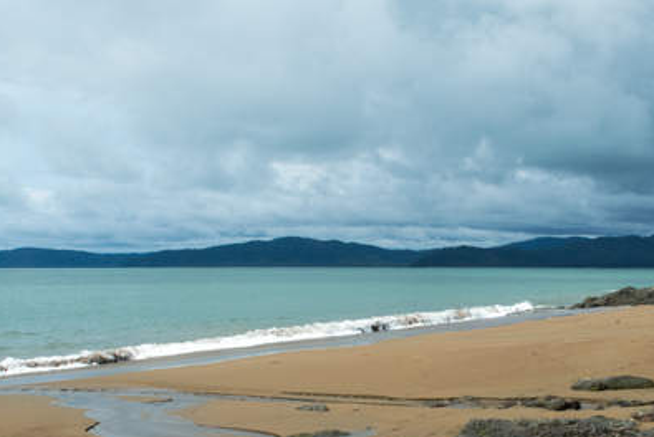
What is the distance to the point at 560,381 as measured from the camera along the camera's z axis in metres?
13.6

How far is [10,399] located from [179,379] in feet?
11.9

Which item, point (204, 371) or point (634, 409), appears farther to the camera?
point (204, 371)

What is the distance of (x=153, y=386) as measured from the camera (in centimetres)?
1631

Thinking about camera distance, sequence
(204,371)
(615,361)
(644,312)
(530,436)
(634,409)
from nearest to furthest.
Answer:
(530,436), (634,409), (615,361), (204,371), (644,312)

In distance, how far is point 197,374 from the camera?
17602 millimetres

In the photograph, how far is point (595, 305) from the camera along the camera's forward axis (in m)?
41.7

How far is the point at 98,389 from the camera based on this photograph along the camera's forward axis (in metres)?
16.3

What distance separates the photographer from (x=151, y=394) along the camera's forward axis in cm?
1526

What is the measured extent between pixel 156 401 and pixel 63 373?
6.94m

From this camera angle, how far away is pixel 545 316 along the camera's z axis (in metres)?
35.2

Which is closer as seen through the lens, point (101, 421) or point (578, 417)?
point (578, 417)

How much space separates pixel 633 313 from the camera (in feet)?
96.6

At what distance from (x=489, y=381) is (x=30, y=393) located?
1030cm

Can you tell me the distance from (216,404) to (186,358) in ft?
30.6

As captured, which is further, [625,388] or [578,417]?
[625,388]

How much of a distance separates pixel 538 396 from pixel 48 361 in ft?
50.7

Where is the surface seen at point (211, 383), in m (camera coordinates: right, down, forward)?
(-2.65, 3.81, 16.22)

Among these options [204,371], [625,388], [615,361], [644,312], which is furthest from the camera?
[644,312]

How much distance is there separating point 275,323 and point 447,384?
2477 centimetres

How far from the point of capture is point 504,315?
1572 inches

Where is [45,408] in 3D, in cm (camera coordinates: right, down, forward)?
(-545, 371, 1391)

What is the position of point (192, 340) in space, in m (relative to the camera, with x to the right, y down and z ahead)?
(-5.78, 5.32, 30.82)
